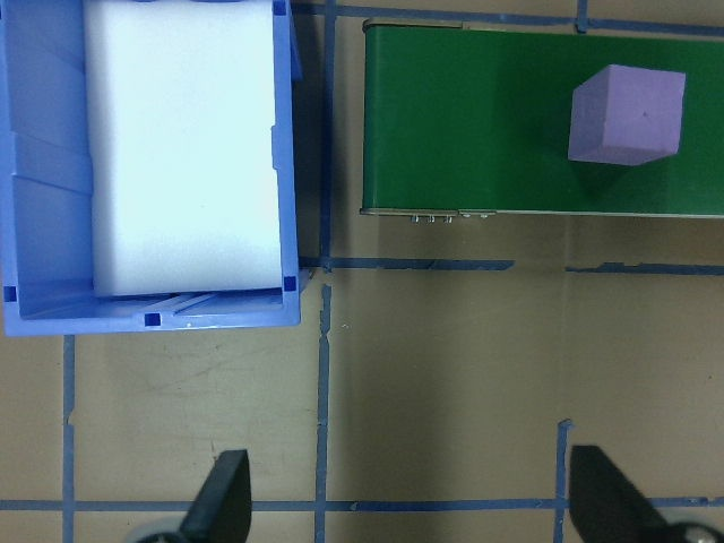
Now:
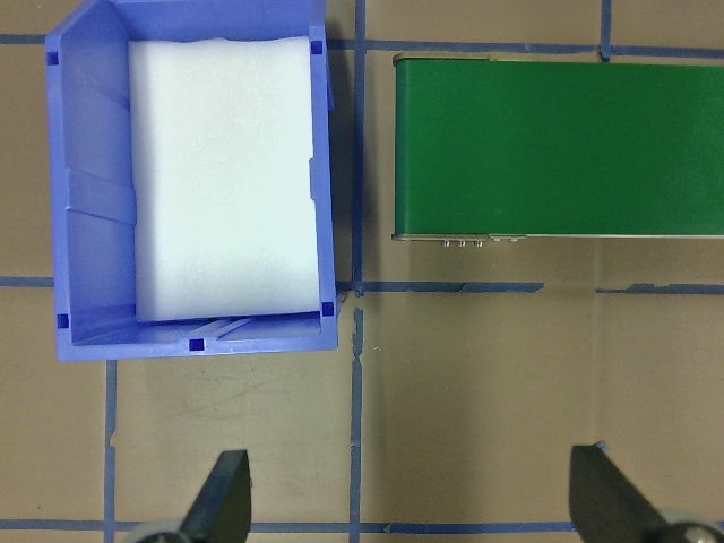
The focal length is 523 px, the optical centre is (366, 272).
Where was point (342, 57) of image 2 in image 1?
[311, 22]
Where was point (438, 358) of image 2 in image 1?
[407, 335]
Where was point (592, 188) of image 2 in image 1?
[563, 163]
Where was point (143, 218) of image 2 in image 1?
[99, 188]
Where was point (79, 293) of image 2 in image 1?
[28, 265]
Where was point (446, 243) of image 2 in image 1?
[415, 219]
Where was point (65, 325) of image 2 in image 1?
[12, 298]
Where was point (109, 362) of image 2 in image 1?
[66, 338]
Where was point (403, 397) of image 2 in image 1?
[371, 375]
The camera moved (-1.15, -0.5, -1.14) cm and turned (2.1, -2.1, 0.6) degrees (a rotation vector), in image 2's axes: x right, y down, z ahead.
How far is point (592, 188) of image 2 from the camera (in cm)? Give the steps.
Match in image 1: (563, 163)
Lens distortion: small
Corrected for the turn = (563, 163) rotated by (-2.1, 2.1, -0.6) degrees = (583, 179)
Shift in x = 583 − 592 = -9 px, too small to triangulate
Depth by eye ≈ 43.6 cm
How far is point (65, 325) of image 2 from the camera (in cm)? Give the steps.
Match in image 1: (12, 298)
Lens distortion: small
Corrected for the turn = (12, 298) rotated by (-2.1, 2.1, -0.6) degrees = (39, 320)
Shift in x = 39 − 65 = -26 px
Pixels from centre = 39 − 366 = -327 px
Depth = (focal length × move right − pixels from centre × move ahead) ÷ shift = (523 × (-1.15) − (-327) × (-1.14)) ÷ (-26) = (-601.45 − 372.78) ÷ (-26) = -974.23 ÷ (-26) = 37.5 cm
